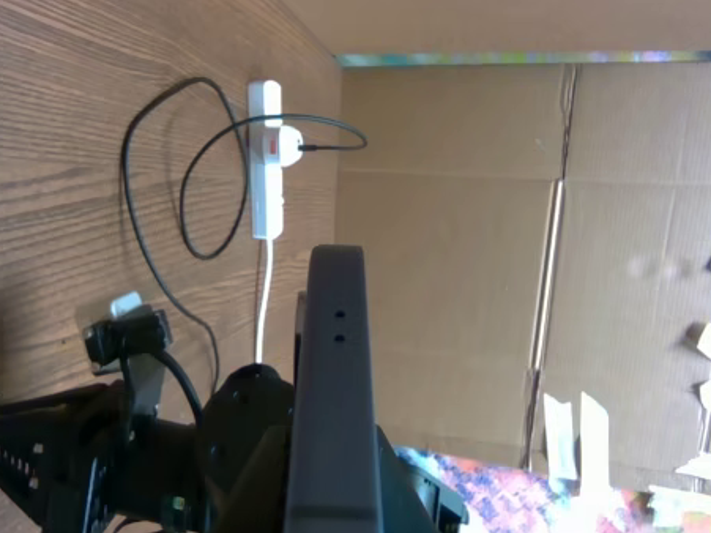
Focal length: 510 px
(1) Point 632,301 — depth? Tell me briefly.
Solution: Depth: 40.1 in.
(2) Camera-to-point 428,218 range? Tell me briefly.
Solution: I'd say 42.3 in.
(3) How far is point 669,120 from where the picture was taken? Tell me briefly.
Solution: 38.1 in, roughly.
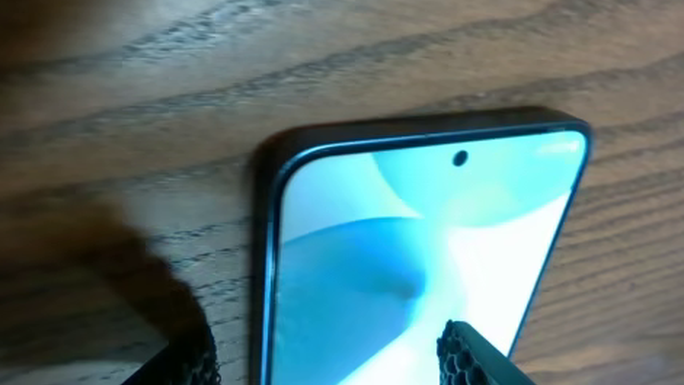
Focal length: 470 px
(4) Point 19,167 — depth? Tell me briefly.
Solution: Depth: 2.5 in.
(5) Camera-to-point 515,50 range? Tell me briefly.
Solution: I'd say 3.8 in.
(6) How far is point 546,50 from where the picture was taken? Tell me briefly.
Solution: 3.9 in, roughly.
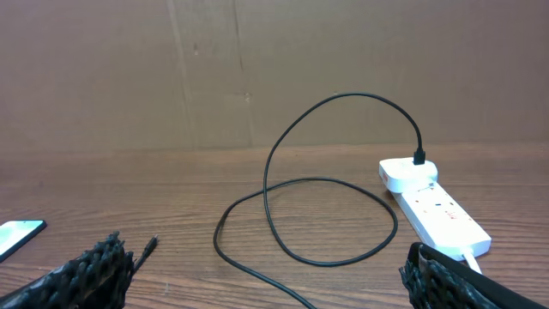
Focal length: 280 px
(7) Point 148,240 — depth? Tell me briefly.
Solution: Depth: 15.5 in.
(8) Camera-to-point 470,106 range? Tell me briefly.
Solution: I'd say 21.5 in.
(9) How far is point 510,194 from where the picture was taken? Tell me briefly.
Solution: 15.7 in, roughly.
